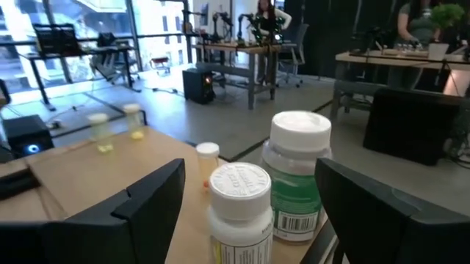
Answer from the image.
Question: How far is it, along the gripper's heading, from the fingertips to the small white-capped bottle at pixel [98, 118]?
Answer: 25.6 cm

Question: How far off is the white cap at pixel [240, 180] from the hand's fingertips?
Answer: 5.0 cm

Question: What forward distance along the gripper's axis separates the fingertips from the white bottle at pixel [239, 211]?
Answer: 2.3 cm

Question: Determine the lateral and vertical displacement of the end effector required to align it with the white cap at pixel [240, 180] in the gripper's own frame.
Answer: 0.6 cm left; 3.0 cm down

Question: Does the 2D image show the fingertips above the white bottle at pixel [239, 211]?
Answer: Yes

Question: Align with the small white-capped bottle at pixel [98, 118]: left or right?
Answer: Left

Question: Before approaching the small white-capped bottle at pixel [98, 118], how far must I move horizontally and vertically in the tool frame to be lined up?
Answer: 22.1 cm left; 5.8 cm down

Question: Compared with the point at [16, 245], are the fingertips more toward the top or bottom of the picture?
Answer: Top

